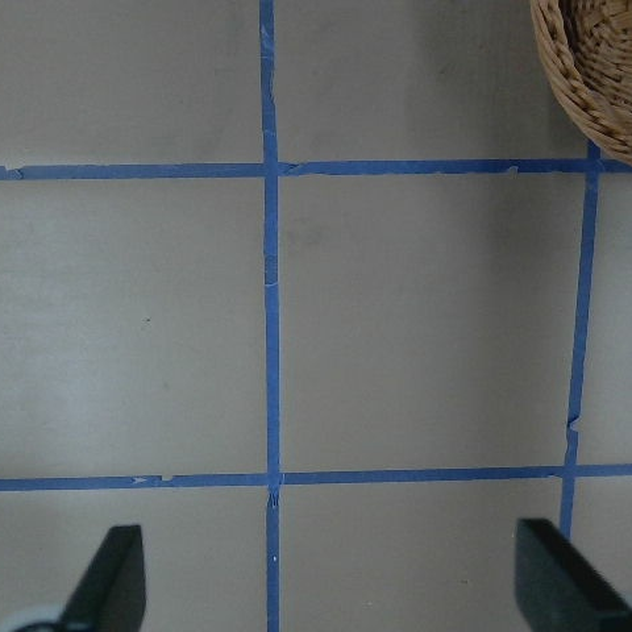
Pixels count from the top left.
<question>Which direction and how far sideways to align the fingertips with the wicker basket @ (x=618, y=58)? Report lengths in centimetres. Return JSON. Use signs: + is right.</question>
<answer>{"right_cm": 22.2}</answer>
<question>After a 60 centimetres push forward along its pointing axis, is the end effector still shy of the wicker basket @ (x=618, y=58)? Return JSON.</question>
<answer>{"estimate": false}</answer>
